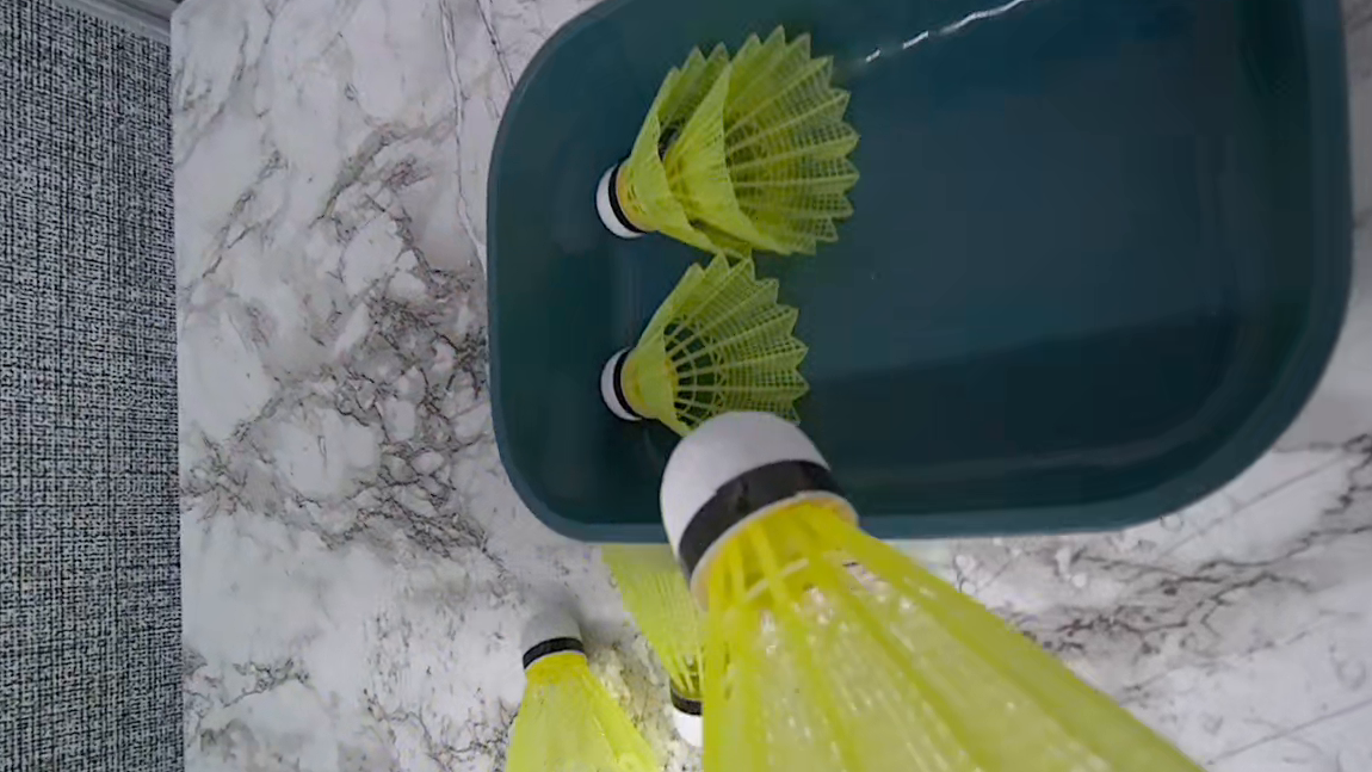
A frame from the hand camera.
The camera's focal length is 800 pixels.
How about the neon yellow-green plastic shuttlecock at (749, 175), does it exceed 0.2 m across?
No
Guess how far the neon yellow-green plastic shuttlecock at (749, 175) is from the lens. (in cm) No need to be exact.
Approximately 27 cm
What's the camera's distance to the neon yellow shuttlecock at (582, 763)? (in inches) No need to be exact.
Approximately 12 in
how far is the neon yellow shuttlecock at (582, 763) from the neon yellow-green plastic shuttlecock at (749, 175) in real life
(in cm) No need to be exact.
Approximately 20 cm
